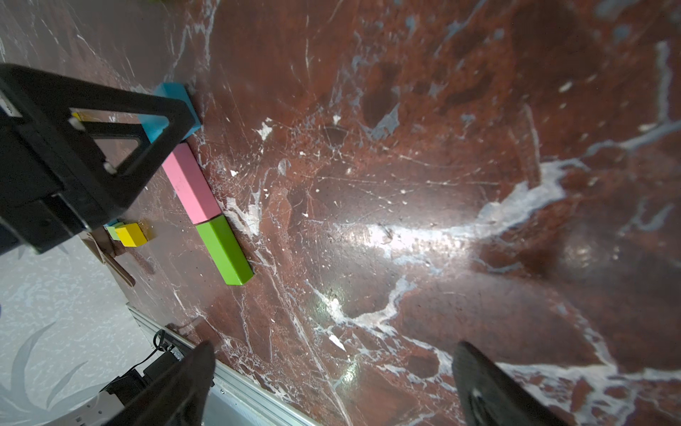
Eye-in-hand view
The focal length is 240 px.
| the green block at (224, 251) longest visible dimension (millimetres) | 60 |
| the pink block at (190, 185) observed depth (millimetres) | 194 |
